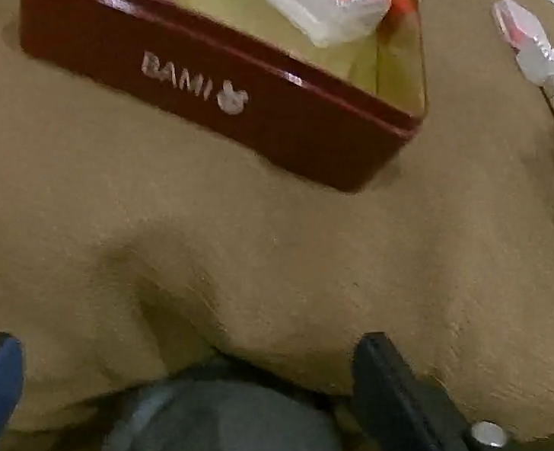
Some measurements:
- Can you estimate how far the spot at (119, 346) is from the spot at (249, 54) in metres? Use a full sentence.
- distance from the spot at (249, 54) to the spot at (119, 346) is roughly 0.115 m
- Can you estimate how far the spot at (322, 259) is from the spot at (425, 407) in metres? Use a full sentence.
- distance from the spot at (425, 407) to the spot at (322, 259) is roughly 0.109 m
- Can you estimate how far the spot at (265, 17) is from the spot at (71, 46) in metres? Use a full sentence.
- distance from the spot at (71, 46) to the spot at (265, 17) is roughly 0.118 m
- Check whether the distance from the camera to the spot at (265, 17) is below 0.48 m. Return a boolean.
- True
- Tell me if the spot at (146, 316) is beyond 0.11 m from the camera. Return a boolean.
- True
